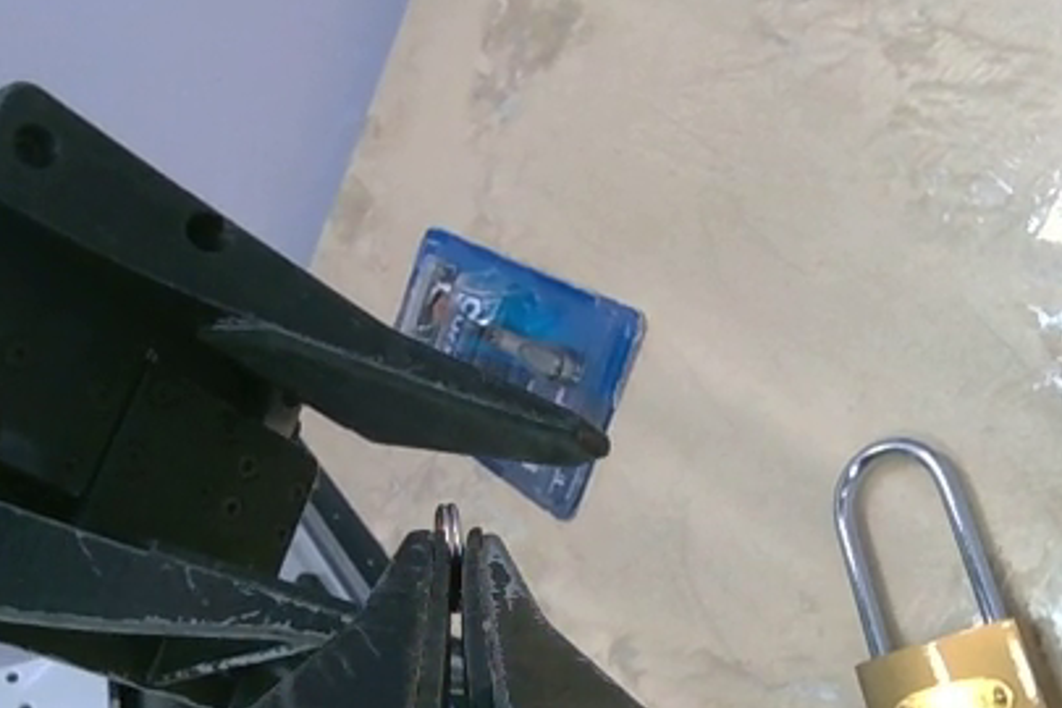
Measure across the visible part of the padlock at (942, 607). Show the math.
Physical span ≈ 4.6 cm
Endpoints: (866, 633), (1000, 588)
Span in the image = √((1000 - 866)² + (633 - 588)²) = 141 px
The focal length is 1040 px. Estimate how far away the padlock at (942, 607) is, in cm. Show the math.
Depth = focal length × physical span / span in the image = 1040 × 4.6 / 141 = 33.9 cm
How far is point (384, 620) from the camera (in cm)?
10.7
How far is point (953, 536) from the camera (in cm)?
33.6
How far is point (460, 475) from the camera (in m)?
0.555
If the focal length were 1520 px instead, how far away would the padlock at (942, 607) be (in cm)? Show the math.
Depth = focal length × physical span / span in the image = 1520 × 4.6 / 141 = 49.6 cm
